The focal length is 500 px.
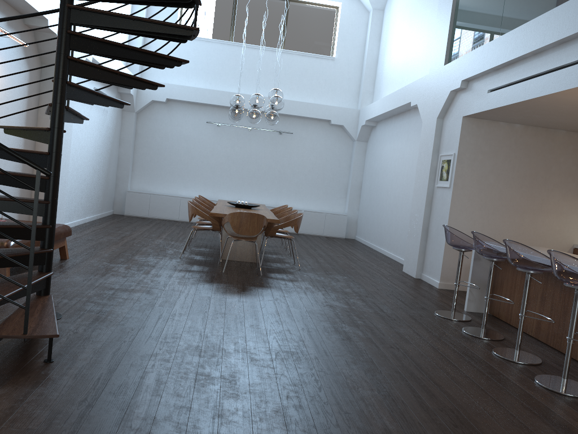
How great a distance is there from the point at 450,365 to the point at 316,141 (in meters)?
9.76

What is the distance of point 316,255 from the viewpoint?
30.6 feet

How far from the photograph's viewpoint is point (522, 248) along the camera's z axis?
4.17m

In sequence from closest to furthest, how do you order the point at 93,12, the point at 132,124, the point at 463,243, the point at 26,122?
the point at 93,12 < the point at 463,243 < the point at 26,122 < the point at 132,124

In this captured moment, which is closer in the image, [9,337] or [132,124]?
[9,337]

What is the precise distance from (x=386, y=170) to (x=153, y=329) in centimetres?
807

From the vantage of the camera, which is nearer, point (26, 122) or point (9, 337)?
point (9, 337)

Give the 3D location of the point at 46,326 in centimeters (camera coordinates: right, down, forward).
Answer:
(-157, 71, 324)

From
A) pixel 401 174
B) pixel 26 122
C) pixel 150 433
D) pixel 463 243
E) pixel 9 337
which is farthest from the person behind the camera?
pixel 401 174

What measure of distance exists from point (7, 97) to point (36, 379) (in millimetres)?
4560

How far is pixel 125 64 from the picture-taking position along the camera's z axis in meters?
12.1

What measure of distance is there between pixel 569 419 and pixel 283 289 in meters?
3.41

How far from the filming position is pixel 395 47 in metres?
11.4

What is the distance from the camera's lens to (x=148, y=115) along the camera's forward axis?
12645 millimetres

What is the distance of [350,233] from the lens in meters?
13.2

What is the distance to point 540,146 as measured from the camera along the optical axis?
731 cm

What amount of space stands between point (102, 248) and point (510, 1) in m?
6.36

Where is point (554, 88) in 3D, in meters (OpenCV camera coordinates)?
(2.71, -1.31, 5.11)

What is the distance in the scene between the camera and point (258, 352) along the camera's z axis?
3732mm

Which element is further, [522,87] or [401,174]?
[401,174]

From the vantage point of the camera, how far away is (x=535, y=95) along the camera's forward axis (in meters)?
5.42

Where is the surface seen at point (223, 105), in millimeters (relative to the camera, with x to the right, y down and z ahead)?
(-1633, -2792, 12535)

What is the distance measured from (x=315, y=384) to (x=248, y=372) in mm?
452
